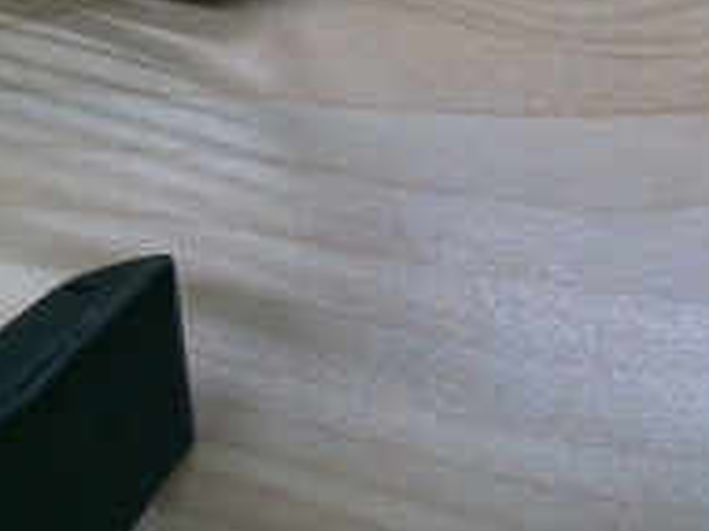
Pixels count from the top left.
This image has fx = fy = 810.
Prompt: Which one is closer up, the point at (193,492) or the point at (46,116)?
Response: the point at (193,492)

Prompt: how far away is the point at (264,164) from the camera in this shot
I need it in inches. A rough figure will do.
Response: approximately 5 inches

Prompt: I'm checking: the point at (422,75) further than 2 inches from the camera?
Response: yes

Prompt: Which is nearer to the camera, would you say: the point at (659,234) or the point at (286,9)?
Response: the point at (659,234)

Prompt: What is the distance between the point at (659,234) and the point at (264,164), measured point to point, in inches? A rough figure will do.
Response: approximately 2 inches

